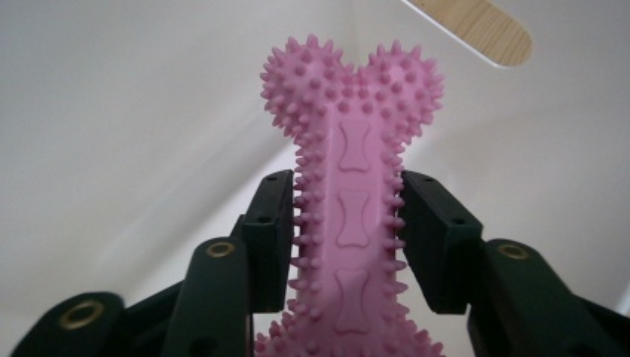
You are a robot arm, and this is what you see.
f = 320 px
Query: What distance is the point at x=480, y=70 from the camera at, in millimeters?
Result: 169 mm
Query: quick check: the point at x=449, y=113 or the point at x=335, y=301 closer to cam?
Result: The point at x=335, y=301
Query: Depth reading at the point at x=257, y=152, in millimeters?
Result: 233 mm
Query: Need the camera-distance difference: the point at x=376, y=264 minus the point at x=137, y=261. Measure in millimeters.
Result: -129 mm
